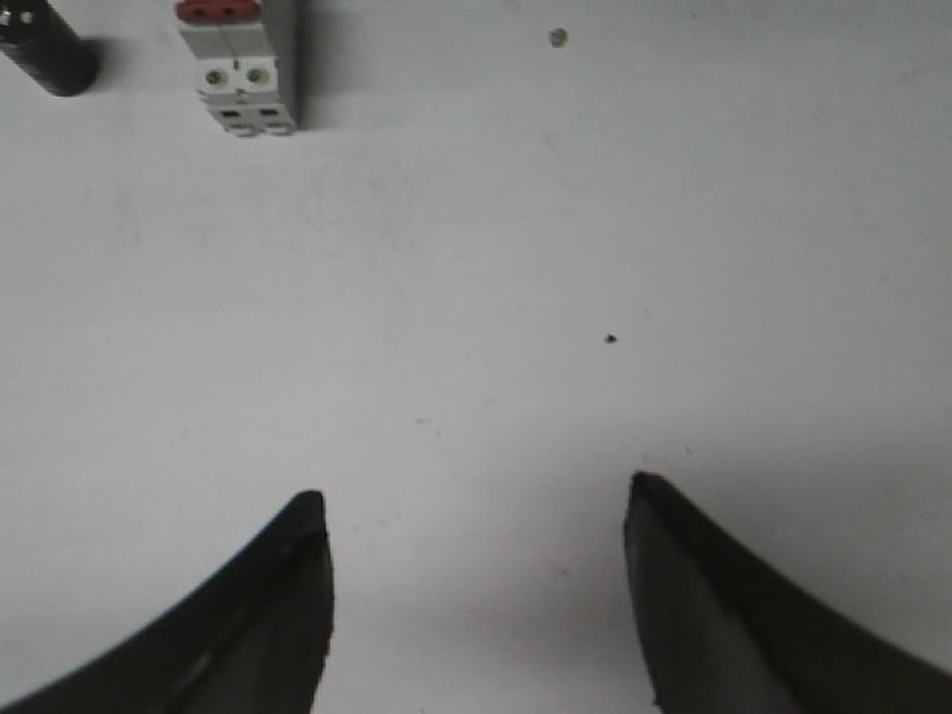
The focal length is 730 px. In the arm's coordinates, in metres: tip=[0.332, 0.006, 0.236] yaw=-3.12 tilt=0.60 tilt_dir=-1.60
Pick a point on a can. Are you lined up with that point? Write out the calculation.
Can: pixel (45, 45)
Where the gripper would land if lowered straight down: (473, 527)
Gap right in the picture ≈ -0.187 m
Gap up in the picture ≈ 0.215 m
Picture right, in the arm's axes = (cos(yaw), sin(yaw)) = (cos(-3.12), sin(-3.12)) = (-1.000, -0.022)
Picture up, in the arm's axes = (-sin(yaw), cos(yaw)) = (0.022, -1.000)
Move = gap right · picture right + gap up · picture up = -0.187 · (-1.000, -0.022) + 0.215 · (0.022, -1.000) = (0.192, -0.211) m
New position = tip + move = (0.332, 0.006) + (0.192, -0.211) = (0.524, -0.205) m
Distance to move = √(0.192² + (-0.211)²) = 0.285 m
Lined up (within 0.02 m)? 0.285 ≥ 0.02, so no
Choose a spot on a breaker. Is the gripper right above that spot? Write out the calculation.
Breaker: pixel (240, 63)
Where the gripper would land if lowered straight down: (473, 527)
Gap right in the picture ≈ -0.098 m
Gap up in the picture ≈ 0.201 m
Picture right, in the arm's axes = (cos(yaw), sin(yaw)) = (cos(-3.12), sin(-3.12)) = (-1.000, -0.022)
Picture up, in the arm's axes = (-sin(yaw), cos(yaw)) = (0.022, -1.000)
Move = gap right · picture right + gap up · picture up = -0.098 · (-1.000, -0.022) + 0.201 · (0.022, -1.000) = (0.102, -0.199) m
New position = tip + move = (0.332, 0.006) + (0.102, -0.199) = (0.434, -0.193) m
Distance to move = √(0.102² + (-0.199)²) = 0.224 m
Lined up (within 0.02 m)? 0.224 ≥ 0.02, so no
